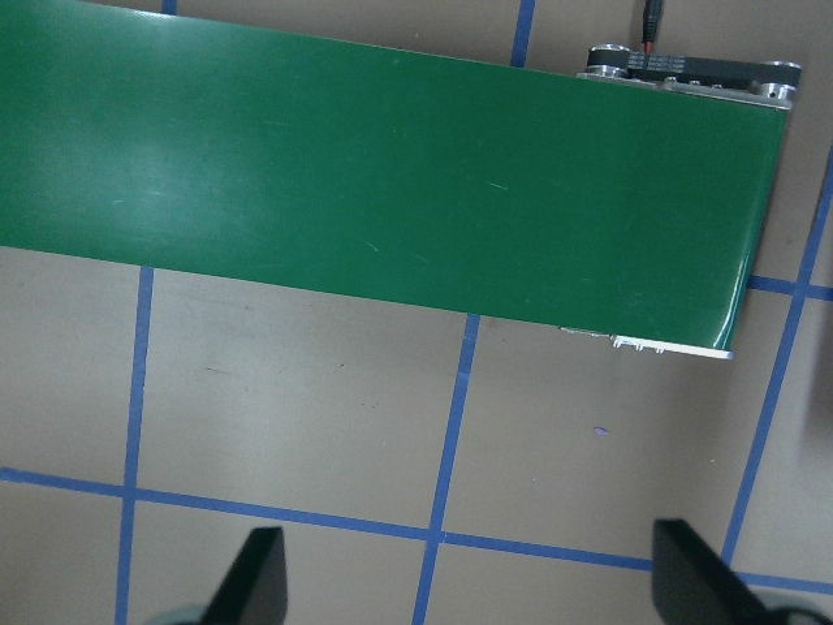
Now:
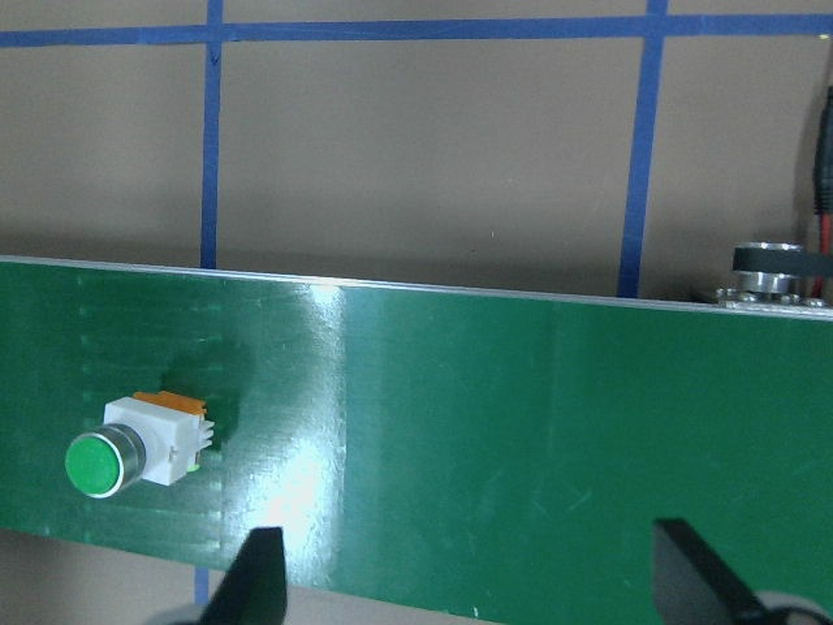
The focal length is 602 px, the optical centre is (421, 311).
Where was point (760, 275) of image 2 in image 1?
[604, 67]
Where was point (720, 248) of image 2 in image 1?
[580, 59]
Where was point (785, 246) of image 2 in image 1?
[621, 48]
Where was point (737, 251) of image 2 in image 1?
[590, 53]
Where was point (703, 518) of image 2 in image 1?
[555, 228]
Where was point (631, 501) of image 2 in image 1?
[509, 216]
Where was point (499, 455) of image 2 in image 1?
[420, 181]
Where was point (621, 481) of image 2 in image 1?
[504, 201]
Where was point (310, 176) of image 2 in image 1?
out of view
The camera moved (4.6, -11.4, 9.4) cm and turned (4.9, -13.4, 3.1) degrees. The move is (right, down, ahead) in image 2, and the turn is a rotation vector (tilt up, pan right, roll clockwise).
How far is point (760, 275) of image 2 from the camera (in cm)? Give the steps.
Match in image 1: (604, 67)
Lens distortion: small
With the camera's turn undone = (604, 67) rotated by (-4.9, 13.4, -3.1) degrees = (750, 90)
Parallax in y = 90 - 275 = -185 px
Pixels from centre = 90 - 311 = -221 px
Depth = (focal length * move down - pixels from centre * move ahead) / parallax = (602 * (-11.4) - (-221) * 9.4) / (-185) = (-6862.8 - (-2077.4)) / (-185) = -4785.4 / (-185) = 25.9 cm
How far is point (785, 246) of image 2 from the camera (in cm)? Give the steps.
Match in image 1: (621, 48)
Lens distortion: small
With the camera's turn undone = (621, 48) rotated by (-4.9, 13.4, -3.1) degrees = (768, 67)
Parallax in y = 67 - 246 = -179 px
Pixels from centre = 67 - 311 = -244 px
Depth = (focal length * move down - pixels from centre * move ahead) / parallax = (602 * (-11.4) - (-244) * 9.4) / (-179) = (-6862.8 - (-2293.6)) / (-179) = -4569.2 / (-179) = 25.5 cm
